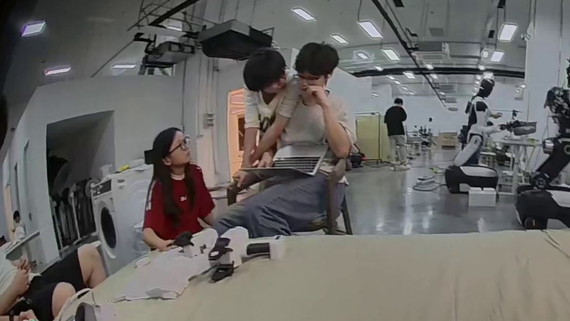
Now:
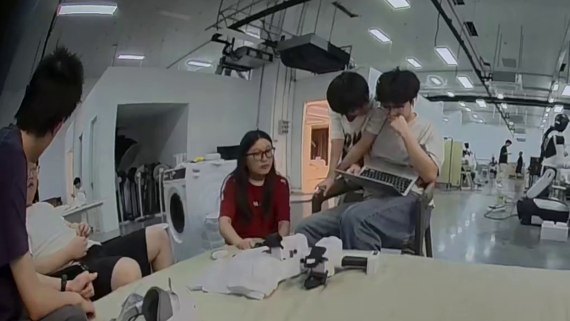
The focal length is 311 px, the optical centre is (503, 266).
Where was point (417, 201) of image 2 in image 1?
[326, 179]
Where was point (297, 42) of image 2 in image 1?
[219, 30]
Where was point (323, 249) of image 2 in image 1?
[226, 241]
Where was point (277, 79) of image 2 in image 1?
[200, 71]
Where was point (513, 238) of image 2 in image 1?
[443, 208]
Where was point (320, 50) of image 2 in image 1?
[242, 36]
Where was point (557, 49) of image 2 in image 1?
[484, 15]
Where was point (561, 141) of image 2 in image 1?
[482, 106]
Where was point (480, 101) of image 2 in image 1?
[408, 73]
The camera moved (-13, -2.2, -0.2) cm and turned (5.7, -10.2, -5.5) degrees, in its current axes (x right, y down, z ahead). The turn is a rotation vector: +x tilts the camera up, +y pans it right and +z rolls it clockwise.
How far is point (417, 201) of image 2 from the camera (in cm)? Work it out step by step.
Match in image 1: (326, 179)
Lens distortion: too large to triangulate
Depth ≈ 140.0 cm
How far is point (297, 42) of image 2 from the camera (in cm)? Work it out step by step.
Match in image 1: (219, 30)
Lens distortion: too large to triangulate
Depth ≈ 432.6 cm
